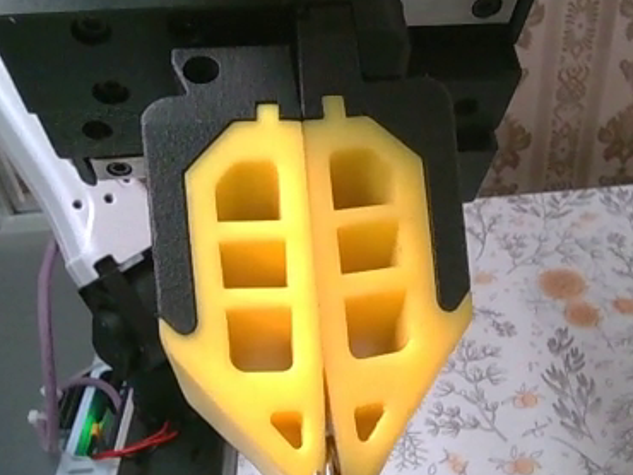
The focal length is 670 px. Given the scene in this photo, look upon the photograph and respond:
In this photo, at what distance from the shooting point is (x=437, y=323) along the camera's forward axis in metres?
0.108

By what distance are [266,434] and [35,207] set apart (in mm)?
726

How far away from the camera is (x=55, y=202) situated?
0.401m

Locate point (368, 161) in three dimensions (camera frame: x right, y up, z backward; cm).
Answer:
(0.9, 1.3, -11.4)

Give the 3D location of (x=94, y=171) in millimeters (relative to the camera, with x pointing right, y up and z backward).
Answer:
(-52, 15, -160)

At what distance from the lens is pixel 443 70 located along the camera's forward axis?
0.473 ft

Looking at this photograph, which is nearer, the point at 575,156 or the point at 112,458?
the point at 112,458

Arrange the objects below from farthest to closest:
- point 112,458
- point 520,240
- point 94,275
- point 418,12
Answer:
1. point 520,240
2. point 112,458
3. point 94,275
4. point 418,12

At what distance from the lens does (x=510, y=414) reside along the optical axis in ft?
1.528

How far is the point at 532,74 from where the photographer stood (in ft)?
2.272

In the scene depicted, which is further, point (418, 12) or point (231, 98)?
point (418, 12)

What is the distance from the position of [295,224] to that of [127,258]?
31.7 cm

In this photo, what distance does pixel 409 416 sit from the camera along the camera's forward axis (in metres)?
0.106

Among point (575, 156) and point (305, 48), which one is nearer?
point (305, 48)

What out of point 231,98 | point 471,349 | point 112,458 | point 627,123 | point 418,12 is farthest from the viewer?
point 627,123

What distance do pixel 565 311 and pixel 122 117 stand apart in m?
0.483

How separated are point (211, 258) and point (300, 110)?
0.029 metres

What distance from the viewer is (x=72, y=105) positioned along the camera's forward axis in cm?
13.1

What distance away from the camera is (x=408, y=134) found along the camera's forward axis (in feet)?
0.372

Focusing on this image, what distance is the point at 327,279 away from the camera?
0.108 m

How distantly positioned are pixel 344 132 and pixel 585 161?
0.708m

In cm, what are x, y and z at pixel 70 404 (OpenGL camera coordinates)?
(-19.3, -13.1, -51.9)

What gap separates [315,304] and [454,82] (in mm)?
65
